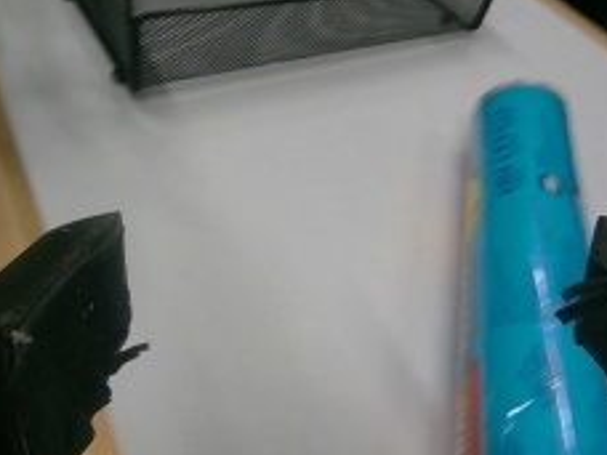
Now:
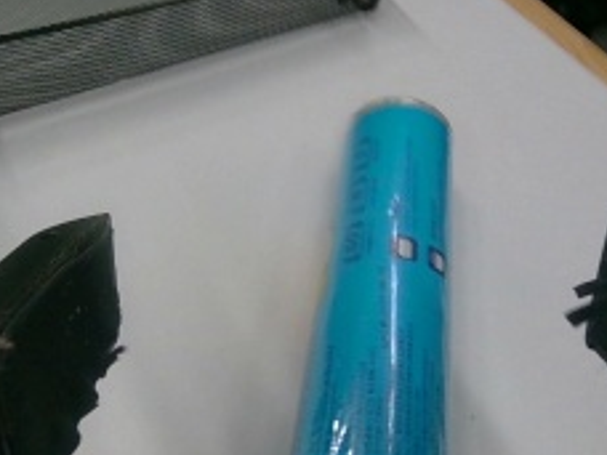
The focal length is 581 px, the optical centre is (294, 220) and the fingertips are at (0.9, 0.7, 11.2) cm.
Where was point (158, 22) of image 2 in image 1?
[284, 17]
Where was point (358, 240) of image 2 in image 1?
[506, 180]
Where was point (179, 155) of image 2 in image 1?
[318, 127]
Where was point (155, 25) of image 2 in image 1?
[282, 20]
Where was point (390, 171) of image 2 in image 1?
[528, 130]
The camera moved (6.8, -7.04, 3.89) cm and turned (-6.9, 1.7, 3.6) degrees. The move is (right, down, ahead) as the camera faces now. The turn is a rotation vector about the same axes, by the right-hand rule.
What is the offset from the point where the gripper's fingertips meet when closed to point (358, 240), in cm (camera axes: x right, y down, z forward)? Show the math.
Same point in image 1: (506, 180)
Lens distortion: small
Corrected for the turn = (506, 180) rotated by (6.9, -1.7, -3.6) degrees = (485, 97)
Parallax in y = 97 - 240 = -143 px
Pixels from centre = 97 - 220 = -123 px
Depth = (focal length * move down - pixels from centre * move ahead) / parallax = (581 * (-7.04) - (-123) * 3.89) / (-143) = (-4090.24 - (-478.47)) / (-143) = -3611.77 / (-143) = 25.3 cm
Right of the camera = (x - centre x) * depth / focal length = (358 - 294) * 25.3 / 581 = 2.8 cm
Down from the camera = (y - centre y) * depth / focal length = (240 - 220) * 25.3 / 581 = 0.9 cm
From the fingertips = (right, down, depth) - fingertips = (2.8, 0.9, 25.3) - (0.9, 0.7, 11.2) = (1.9, 0.2, 14.1) cm
Between the fingers? no
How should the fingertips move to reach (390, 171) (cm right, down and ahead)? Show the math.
Same point in image 1: (528, 130)
Lens distortion: small
Corrected for the turn = (528, 130) rotated by (6.9, -1.7, -3.6) degrees = (506, 44)
Parallax in y = 44 - 171 = -127 px
Pixels from centre = 44 - 220 = -176 px
Depth = (focal length * move down - pixels from centre * move ahead) / parallax = (581 * (-7.04) - (-176) * 3.89) / (-127) = (-4090.24 - (-684.64)) / (-127) = -3405.6 / (-127) = 26.8 cm
Right of the camera = (x - centre x) * depth / focal length = (390 - 294) * 26.8 / 581 = 4.4 cm
Down from the camera = (y - centre y) * depth / focal length = (171 - 220) * 26.8 / 581 = -2.3 cm
From the fingertips = (right, down, depth) - fingertips = (4.4, -2.3, 26.8) - (0.9, 0.7, 11.2) = (3.5, -3.0, 15.6) cm
Between the fingers? no
